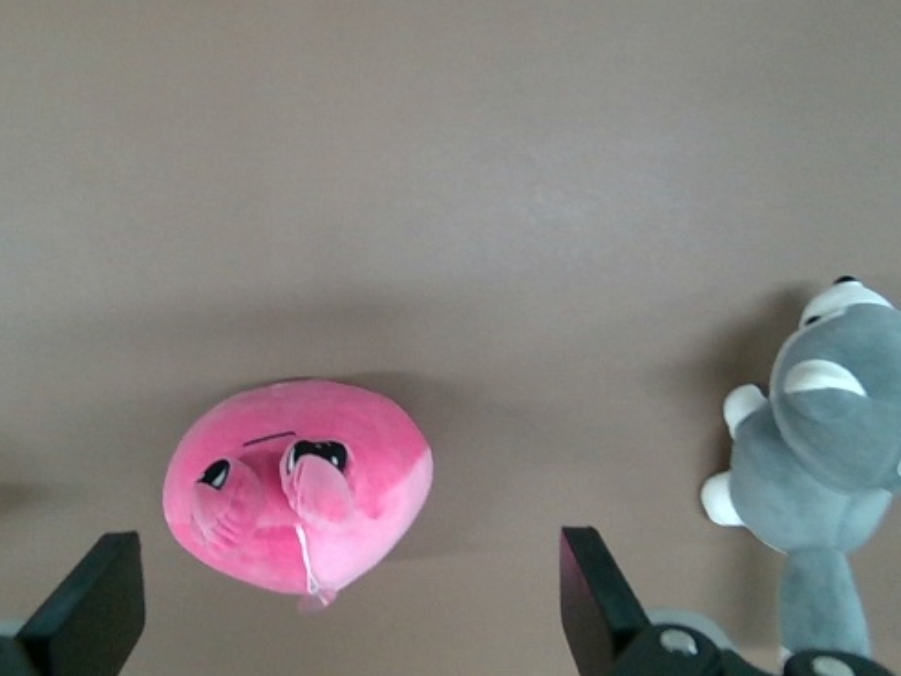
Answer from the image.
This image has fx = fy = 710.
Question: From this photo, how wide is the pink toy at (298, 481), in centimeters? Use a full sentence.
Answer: For the pink toy at (298, 481), the width is 17 centimeters.

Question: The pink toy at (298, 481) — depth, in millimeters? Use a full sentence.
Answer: The range from the camera to the pink toy at (298, 481) is 398 millimeters.

